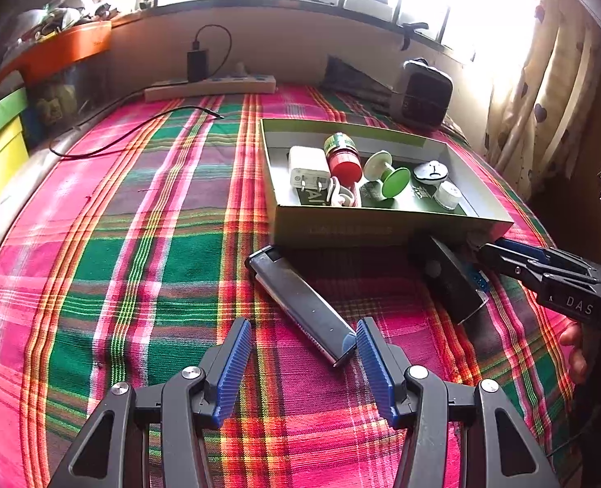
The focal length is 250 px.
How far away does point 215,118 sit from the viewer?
304mm

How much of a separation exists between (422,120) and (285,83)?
31.2 centimetres

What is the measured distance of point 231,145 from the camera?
9.94 inches

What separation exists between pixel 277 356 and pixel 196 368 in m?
0.05

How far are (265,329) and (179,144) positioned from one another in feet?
0.76

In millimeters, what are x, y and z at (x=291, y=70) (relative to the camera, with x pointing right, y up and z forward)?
(-22, 399, 480)

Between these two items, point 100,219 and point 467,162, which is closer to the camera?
point 100,219

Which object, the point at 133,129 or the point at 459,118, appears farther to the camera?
the point at 459,118

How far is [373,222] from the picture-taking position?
157 mm

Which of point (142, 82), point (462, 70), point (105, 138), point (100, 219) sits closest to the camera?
point (100, 219)

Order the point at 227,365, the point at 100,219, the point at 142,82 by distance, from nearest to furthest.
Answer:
the point at 227,365 → the point at 100,219 → the point at 142,82

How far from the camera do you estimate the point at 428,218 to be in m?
0.16

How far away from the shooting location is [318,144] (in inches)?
10.30

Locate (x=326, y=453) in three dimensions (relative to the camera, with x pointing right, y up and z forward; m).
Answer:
(0.012, -0.097, 0.087)

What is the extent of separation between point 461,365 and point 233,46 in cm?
64.0

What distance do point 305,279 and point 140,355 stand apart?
0.11 meters

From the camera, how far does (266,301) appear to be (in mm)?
139

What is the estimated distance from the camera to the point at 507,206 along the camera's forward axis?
29.1cm

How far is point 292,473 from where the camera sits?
0.257 feet

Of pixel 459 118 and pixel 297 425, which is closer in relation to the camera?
pixel 297 425

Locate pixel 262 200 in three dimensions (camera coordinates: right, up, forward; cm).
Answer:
(-3.0, 3.4, 19.7)

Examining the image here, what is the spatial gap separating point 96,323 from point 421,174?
1.034 ft

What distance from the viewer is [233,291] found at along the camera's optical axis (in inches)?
5.50
